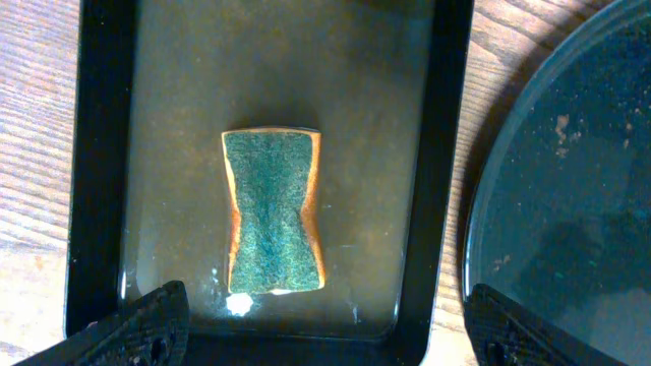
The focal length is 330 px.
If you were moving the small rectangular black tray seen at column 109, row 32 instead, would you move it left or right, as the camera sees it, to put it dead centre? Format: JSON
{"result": "right"}

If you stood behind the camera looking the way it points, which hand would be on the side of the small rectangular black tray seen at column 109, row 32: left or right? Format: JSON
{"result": "left"}

